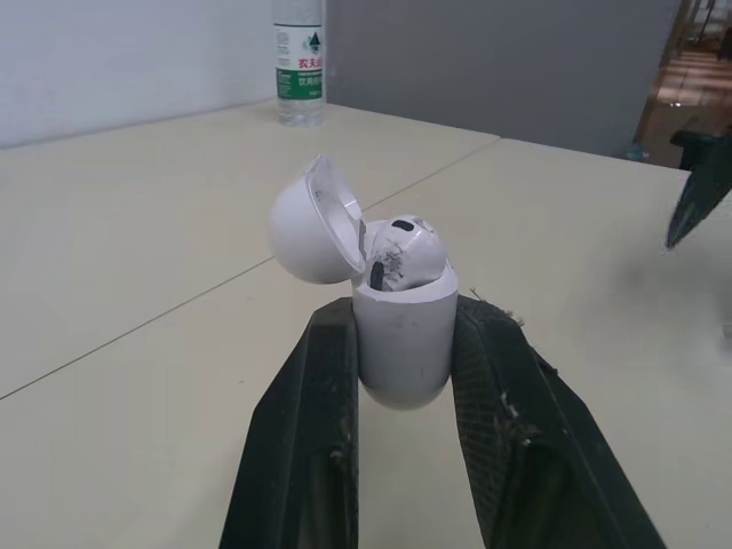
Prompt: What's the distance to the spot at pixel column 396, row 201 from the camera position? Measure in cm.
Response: Approximately 39.7 cm.

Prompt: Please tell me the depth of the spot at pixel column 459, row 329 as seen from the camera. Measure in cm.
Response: Approximately 8.2 cm.

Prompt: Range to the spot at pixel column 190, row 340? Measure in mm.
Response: Approximately 229 mm.

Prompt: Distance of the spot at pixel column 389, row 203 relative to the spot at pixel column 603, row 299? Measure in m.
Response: Approximately 0.192 m.

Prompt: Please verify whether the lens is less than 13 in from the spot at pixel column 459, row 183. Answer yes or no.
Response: No.

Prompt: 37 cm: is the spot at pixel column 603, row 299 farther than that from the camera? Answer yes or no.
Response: No.

